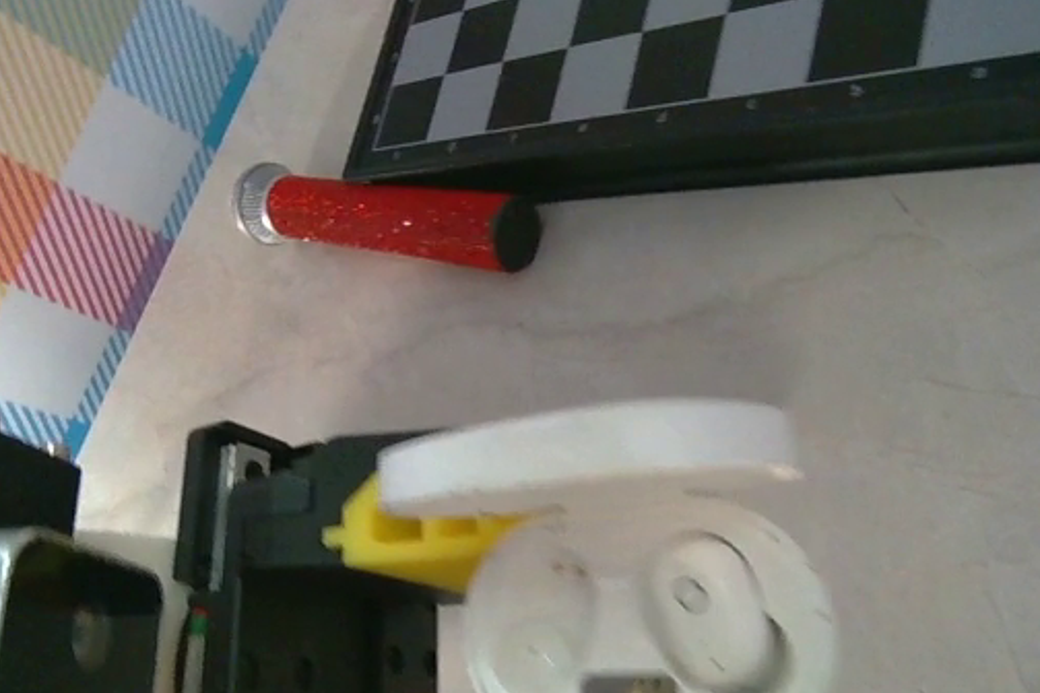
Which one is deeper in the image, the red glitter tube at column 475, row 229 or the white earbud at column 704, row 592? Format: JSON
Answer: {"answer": "red glitter tube"}
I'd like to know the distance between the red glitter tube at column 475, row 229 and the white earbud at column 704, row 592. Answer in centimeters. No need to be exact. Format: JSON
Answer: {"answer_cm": 31}
